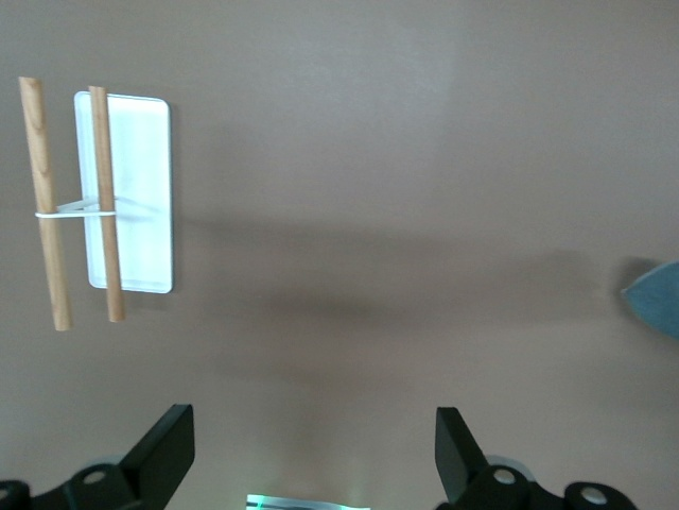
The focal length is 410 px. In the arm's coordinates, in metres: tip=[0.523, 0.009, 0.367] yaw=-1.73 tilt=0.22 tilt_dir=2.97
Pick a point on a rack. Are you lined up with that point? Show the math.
Rack: at (143, 197)
Spot straight below the gripper: (334, 221)
Error right in the image ≈ -0.231 m
Error up in the image ≈ 0.037 m
Image right, in the arm's axes = (cos(yaw), sin(yaw)) = (cos(-1.73), sin(-1.73)) = (-0.159, -0.987)
Image up, in the arm's axes = (-sin(yaw), cos(yaw)) = (0.987, -0.159)
Move = error right * image right + error up * image up = -0.231 * (-0.159, -0.987) + 0.037 * (0.987, -0.159) = (0.073, 0.222) m
Goal = tip + move = (0.523, 0.009) + (0.073, 0.222) = (0.596, 0.231) m
Length of the move = sqrt(0.073^2 + 0.222^2) = 0.234 m
Lined up (within 0.02 m)? 0.234 >= 0.02, so no
